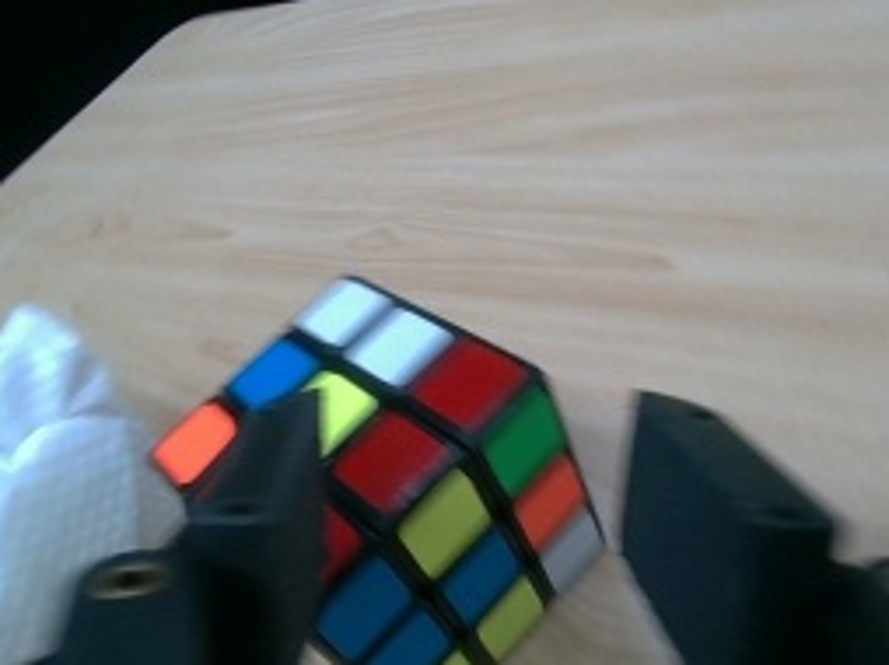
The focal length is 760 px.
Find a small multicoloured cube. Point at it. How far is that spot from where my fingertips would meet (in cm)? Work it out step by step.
Where the fingertips would meet: pixel (461, 463), depth: about 11.2 cm
Small multicoloured cube: pixel (460, 519), depth: about 12.7 cm
Ahead = object depth - fingertip depth = 12.7 - 11.2 = 1.5 cm
Right of the fingertips: about 0.1 cm
Down from the fingertips: about 1.0 cm
Distance = sqrt(ahead^2 + right^2 + down^2) = sqrt(1.5^2 + 0.1^2 + 1.0^2) = 1.8 cm
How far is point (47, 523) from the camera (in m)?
0.143
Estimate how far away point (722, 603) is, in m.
0.076
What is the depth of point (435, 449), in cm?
12.3
